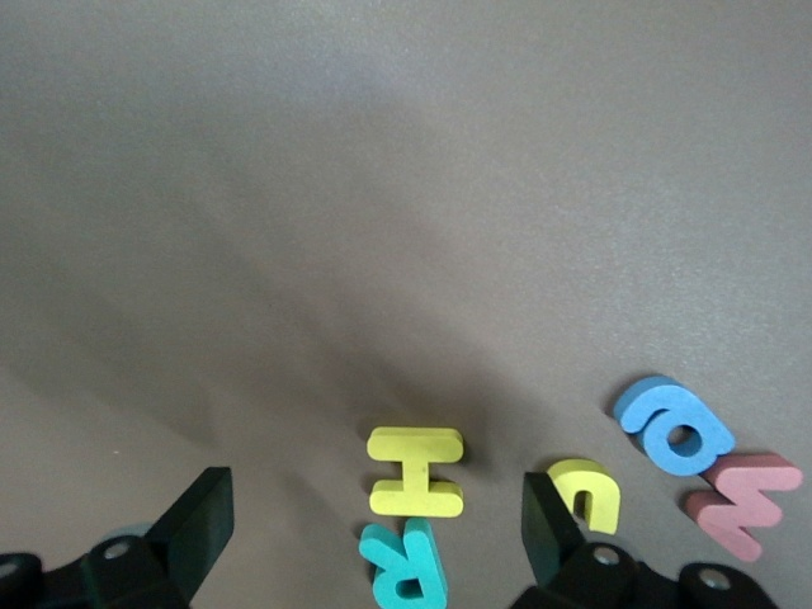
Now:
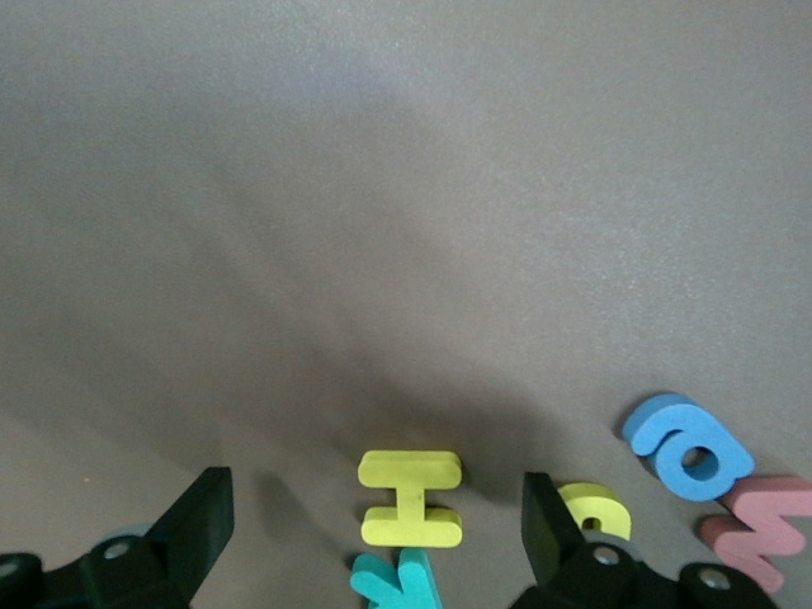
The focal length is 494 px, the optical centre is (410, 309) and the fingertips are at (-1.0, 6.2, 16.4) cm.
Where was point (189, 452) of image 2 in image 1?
[198, 426]
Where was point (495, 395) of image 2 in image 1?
[495, 376]
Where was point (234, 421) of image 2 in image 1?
[244, 399]
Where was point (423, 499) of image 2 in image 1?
[427, 472]
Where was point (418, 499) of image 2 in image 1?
[422, 472]
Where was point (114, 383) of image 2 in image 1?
[128, 362]
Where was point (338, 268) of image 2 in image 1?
[350, 257]
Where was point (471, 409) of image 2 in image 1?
[472, 389]
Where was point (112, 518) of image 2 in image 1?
[124, 488]
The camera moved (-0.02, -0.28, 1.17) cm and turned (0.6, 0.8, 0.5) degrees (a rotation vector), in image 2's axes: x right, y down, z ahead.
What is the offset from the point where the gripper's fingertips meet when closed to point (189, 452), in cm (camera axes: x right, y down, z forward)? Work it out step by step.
In image 1: (198, 426)
Lens distortion: small
With the camera's turn undone = (198, 426) rotated by (-0.6, -0.8, -0.5) degrees = (190, 434)
Disparity in y = 434 - 452 = -18 px
Pixels from centre = 434 - 309 = 125 px
Depth = (focal length * move down - pixels from centre * move ahead) / disparity = (494 * (-0.28) - 125 * 1.17) / (-18) = (-138.32 - 146.25) / (-18) = -284.57 / (-18) = 15.8 cm
Right of the camera = (x - centre x) * depth / focal length = (189 - 410) * 15.8 / 494 = -7.1 cm
Down from the camera = (y - centre y) * depth / focal length = (452 - 309) * 15.8 / 494 = 4.6 cm
From the fingertips = (right, down, depth) - fingertips = (-7.1, 4.6, 15.8) - (-1.0, 6.2, 16.4) = (-6.1, -1.6, -0.6) cm
Would closing now pinch that exact spot? no
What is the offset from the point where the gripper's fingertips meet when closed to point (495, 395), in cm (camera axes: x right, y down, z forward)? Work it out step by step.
In image 1: (495, 376)
Lens distortion: small
With the camera's turn undone = (495, 376) rotated by (-0.6, -0.8, -0.5) degrees = (489, 380)
Disparity in y = 380 - 395 = -15 px
Pixels from centre = 380 - 309 = 71 px
Depth = (focal length * move down - pixels from centre * move ahead) / disparity = (494 * (-0.28) - 71 * 1.17) / (-15) = (-138.32 - 83.07) / (-15) = -221.39 / (-15) = 14.8 cm
Right of the camera = (x - centre x) * depth / focal length = (495 - 410) * 14.8 / 494 = 2.5 cm
Down from the camera = (y - centre y) * depth / focal length = (395 - 309) * 14.8 / 494 = 2.6 cm
From the fingertips = (right, down, depth) - fingertips = (2.5, 2.6, 14.8) - (-1.0, 6.2, 16.4) = (3.5, -3.6, -1.6) cm
Would closing now pinch that exact spot? no
